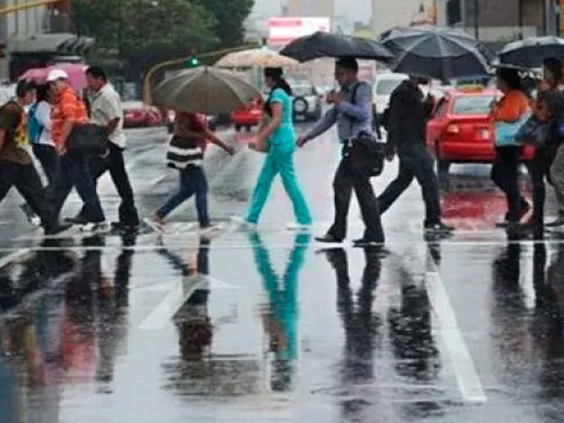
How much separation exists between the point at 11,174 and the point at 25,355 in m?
7.52

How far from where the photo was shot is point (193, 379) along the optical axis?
9981 mm

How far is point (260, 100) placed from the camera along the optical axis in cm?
1952

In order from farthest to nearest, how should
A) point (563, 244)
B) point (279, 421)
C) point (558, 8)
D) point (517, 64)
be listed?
point (558, 8) → point (517, 64) → point (563, 244) → point (279, 421)

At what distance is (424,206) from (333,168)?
35.9 feet

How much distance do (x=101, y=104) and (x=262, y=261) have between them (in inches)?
152

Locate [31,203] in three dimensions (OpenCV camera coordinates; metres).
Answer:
(-2.40, -0.08, 18.41)

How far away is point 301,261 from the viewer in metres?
15.7

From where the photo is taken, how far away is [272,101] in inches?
730

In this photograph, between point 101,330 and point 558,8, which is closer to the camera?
point 101,330

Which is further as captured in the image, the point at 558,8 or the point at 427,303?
the point at 558,8

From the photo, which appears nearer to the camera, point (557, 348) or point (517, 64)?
point (557, 348)

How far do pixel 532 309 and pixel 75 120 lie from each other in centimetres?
701

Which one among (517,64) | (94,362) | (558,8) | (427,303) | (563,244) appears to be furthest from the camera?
(558,8)

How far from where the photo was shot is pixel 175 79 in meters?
18.9

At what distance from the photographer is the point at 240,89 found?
19.1 metres

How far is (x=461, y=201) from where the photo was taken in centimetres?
2264

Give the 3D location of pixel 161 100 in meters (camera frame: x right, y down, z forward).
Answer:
(-1.16, -1.07, 18.45)

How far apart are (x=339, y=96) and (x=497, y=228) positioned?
2361 mm

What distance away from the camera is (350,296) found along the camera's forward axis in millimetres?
13293

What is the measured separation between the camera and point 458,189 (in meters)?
25.0

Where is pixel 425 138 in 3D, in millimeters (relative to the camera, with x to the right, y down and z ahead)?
(1378, -698, 18365)

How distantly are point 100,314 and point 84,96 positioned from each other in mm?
7930
